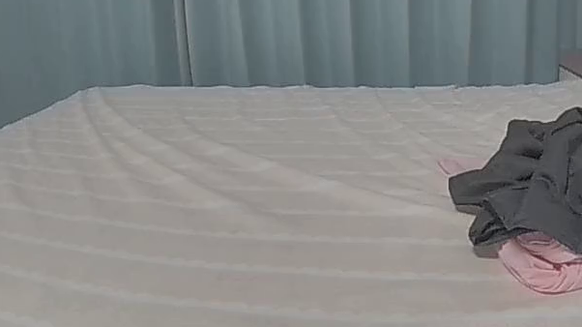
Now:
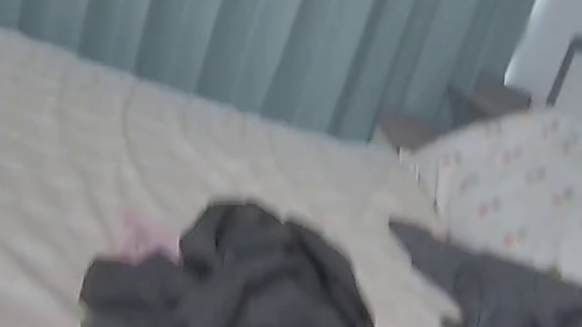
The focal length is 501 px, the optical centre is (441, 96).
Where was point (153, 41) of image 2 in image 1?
[362, 62]
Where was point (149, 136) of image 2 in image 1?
[414, 118]
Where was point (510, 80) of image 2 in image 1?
out of view
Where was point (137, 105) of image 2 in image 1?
[389, 103]
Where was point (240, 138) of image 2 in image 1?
[474, 102]
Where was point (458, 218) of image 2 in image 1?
out of view
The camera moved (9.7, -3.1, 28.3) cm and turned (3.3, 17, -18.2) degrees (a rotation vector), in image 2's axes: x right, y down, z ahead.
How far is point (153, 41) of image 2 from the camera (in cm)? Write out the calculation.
Match in image 1: (362, 62)
Lens distortion: too large to triangulate
Depth ≈ 128.0 cm
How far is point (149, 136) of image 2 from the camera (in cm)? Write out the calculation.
Match in image 1: (414, 118)
Lens distortion: too large to triangulate
Depth ≈ 80.8 cm
